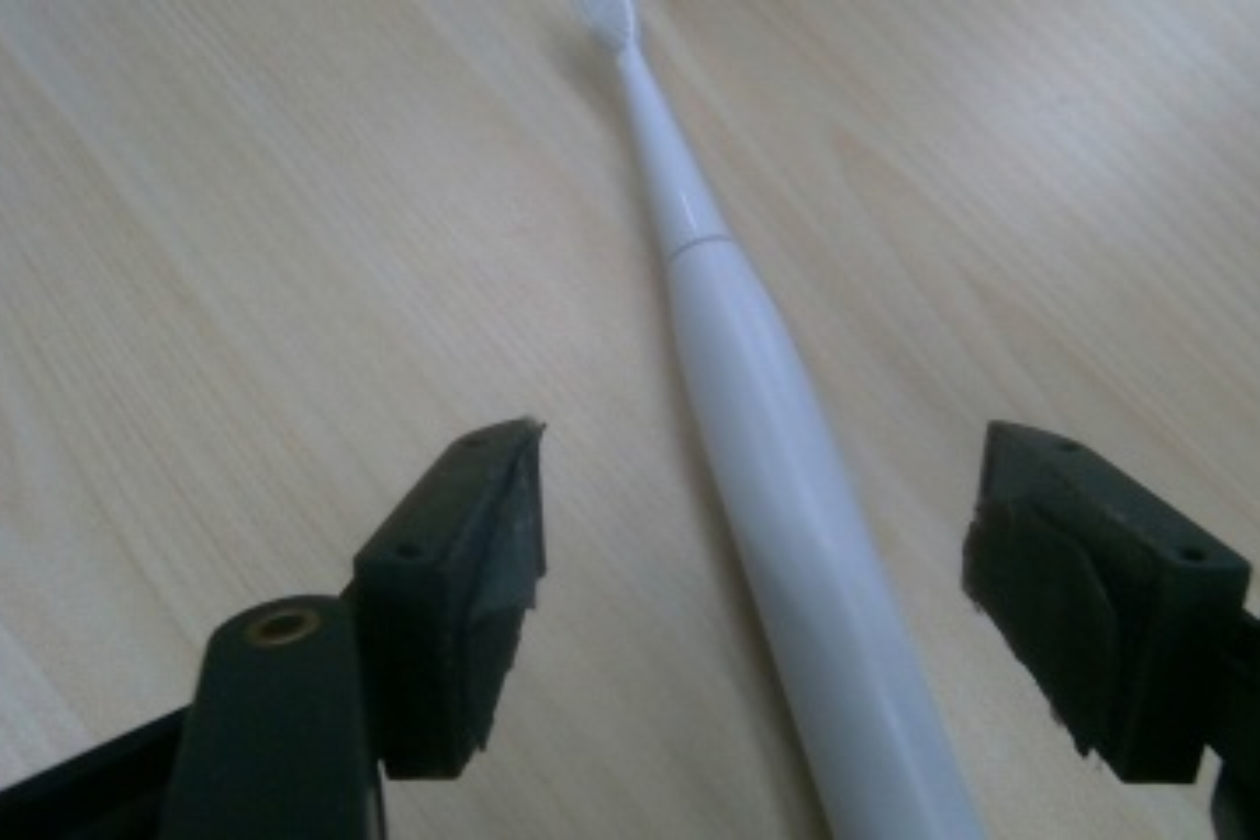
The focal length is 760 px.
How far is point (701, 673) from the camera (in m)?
0.155
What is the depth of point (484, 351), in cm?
17.0
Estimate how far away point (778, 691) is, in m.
0.157
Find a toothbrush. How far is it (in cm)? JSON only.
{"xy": [887, 778], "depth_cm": 13.6}
